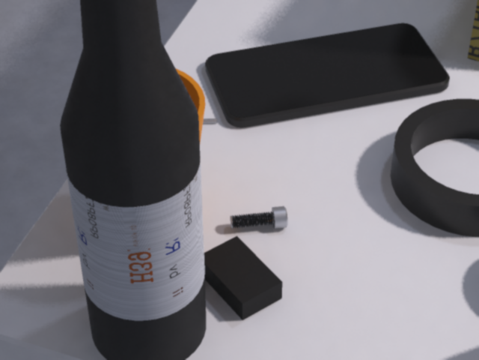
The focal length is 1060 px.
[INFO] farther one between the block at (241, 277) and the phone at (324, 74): phone
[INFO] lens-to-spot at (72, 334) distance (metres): 0.549
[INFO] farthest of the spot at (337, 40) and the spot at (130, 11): spot at (337, 40)
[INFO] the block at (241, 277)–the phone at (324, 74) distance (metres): 0.191
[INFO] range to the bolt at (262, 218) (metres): 0.600
